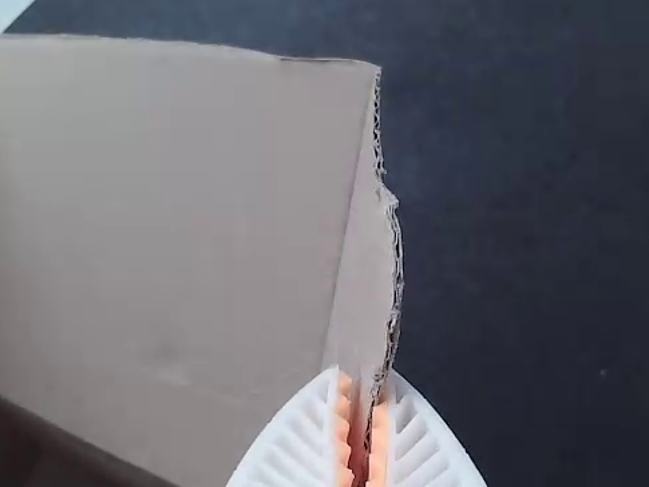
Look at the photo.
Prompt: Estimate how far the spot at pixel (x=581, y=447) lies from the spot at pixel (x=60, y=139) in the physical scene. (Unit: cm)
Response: 22.6 centimetres

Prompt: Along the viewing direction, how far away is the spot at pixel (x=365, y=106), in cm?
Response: 17.7 centimetres

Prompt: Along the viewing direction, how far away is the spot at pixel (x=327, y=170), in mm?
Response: 181 millimetres

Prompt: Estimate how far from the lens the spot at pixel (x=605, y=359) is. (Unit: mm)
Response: 295 millimetres

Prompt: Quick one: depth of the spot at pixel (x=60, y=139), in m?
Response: 0.212 metres

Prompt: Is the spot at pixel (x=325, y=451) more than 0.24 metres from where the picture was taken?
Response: No

